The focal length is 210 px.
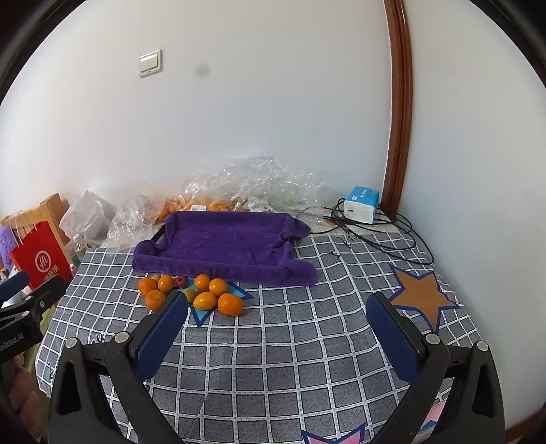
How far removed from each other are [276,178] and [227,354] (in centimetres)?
46.7

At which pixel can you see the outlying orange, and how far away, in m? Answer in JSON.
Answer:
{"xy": [230, 304], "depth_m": 0.312}

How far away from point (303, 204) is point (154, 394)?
22.78 inches

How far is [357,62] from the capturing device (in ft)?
1.514

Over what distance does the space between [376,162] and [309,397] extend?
2.280 feet

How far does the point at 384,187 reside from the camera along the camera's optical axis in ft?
2.232

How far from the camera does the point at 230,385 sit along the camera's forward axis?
8.65 inches

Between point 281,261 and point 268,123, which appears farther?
point 268,123

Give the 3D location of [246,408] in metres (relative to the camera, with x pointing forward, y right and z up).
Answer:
(0.195, -0.039, -0.222)

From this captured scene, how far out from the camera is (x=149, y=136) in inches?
21.80

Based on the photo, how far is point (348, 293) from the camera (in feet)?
1.138

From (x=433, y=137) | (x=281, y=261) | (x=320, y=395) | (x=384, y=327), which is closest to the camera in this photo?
(x=384, y=327)

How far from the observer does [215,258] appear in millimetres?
439

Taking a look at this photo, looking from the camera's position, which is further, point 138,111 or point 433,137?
point 138,111

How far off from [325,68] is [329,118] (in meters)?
0.168

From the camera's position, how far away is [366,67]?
468mm

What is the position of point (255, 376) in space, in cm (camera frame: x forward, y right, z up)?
(23.2, -2.9, -19.2)

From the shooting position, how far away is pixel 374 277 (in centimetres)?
38.0
